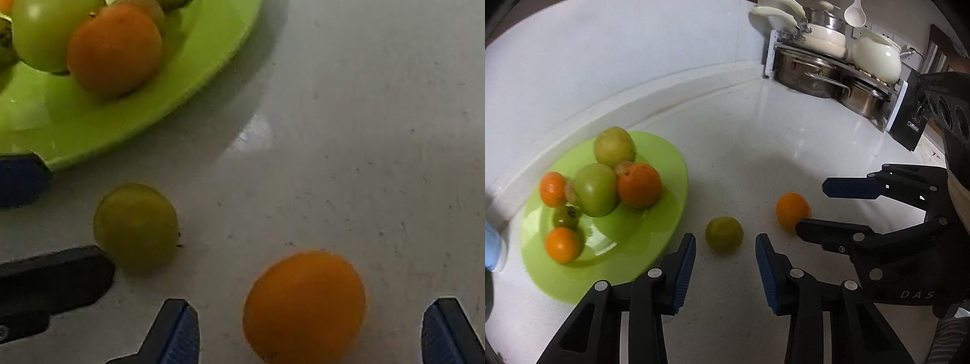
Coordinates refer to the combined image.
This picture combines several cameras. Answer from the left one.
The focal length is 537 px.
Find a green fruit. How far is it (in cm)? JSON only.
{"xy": [136, 227], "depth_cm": 16.2}
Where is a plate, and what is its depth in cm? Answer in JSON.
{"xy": [216, 56], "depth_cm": 21.7}
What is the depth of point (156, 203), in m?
0.167
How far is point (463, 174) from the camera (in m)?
0.194
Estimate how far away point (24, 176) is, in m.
0.154
